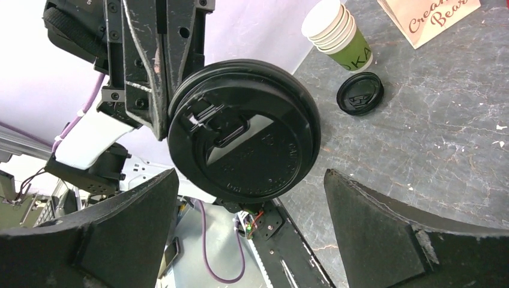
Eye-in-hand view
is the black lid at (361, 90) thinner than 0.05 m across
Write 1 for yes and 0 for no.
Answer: 0
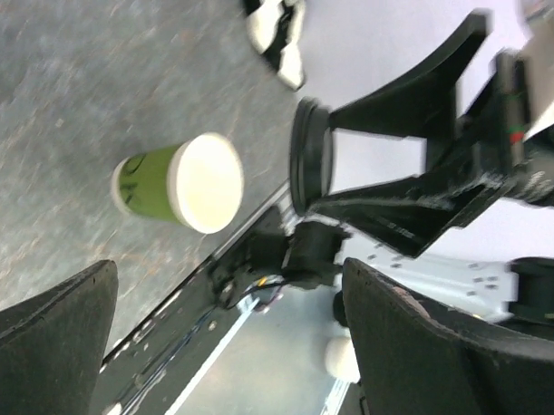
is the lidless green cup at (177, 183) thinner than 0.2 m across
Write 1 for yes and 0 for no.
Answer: 1
